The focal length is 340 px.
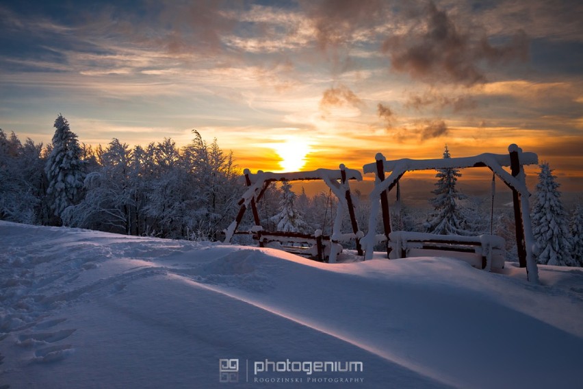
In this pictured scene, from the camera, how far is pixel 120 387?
241 centimetres

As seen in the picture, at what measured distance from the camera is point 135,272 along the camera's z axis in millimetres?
4984

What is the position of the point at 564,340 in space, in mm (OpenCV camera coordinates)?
(3123, 1673, 3855)

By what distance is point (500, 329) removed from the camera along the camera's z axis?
3969 mm

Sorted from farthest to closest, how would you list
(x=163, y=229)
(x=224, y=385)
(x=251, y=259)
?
(x=163, y=229), (x=251, y=259), (x=224, y=385)

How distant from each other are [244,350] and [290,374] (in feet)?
1.52

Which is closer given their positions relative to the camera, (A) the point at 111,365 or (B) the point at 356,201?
(A) the point at 111,365

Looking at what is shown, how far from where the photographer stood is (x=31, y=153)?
3934 centimetres

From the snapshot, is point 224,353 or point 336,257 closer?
point 224,353

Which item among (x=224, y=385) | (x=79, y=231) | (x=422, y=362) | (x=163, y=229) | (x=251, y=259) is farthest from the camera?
(x=163, y=229)

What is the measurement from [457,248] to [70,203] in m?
34.3

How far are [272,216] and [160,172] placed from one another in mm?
12284

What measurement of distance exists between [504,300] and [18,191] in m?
40.5

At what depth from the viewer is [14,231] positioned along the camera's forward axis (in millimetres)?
10664

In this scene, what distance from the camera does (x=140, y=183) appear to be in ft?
98.8

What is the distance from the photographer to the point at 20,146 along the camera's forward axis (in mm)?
45406

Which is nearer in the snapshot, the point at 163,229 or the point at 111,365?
the point at 111,365

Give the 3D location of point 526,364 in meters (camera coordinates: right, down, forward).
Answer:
(2.34, 1.69, 3.35)

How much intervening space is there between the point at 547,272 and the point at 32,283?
456 inches

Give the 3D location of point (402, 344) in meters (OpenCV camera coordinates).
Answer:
(1.10, 1.48, 3.32)

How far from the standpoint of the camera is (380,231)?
49.6 metres

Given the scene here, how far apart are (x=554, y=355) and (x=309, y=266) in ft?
10.1

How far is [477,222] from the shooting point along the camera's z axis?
35500mm
